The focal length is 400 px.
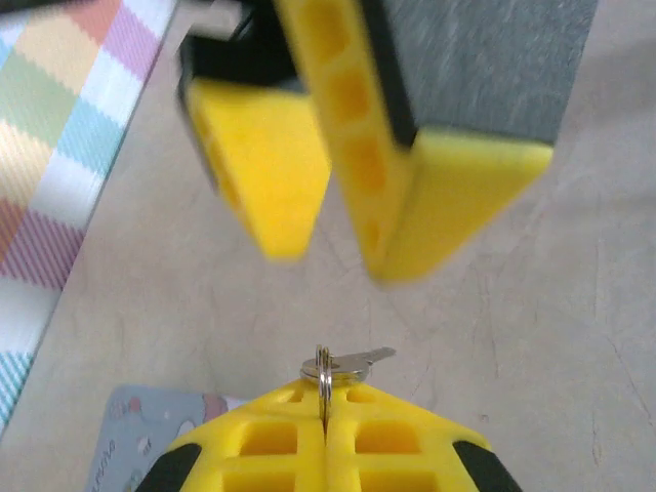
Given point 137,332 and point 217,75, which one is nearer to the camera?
point 217,75

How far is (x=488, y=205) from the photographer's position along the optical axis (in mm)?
74

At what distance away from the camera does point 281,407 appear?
75 millimetres

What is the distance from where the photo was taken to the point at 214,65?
0.123 m

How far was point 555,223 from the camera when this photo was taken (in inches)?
12.82

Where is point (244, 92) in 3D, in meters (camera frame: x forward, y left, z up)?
(0.128, 0.025, 0.049)

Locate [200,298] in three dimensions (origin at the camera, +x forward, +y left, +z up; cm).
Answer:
(44.5, 13.5, -5.7)

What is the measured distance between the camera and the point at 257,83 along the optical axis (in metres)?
0.130

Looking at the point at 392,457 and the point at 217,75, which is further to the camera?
the point at 217,75

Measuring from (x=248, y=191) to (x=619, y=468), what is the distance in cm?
29.8

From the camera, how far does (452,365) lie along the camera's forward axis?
0.319 metres

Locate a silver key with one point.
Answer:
[354, 361]

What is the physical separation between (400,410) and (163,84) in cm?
67.8

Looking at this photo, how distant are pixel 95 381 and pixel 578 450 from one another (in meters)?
0.478

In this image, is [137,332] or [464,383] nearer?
[464,383]

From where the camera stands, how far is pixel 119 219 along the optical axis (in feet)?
1.809

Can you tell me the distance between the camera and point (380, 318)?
356 millimetres

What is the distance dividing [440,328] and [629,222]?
164 millimetres
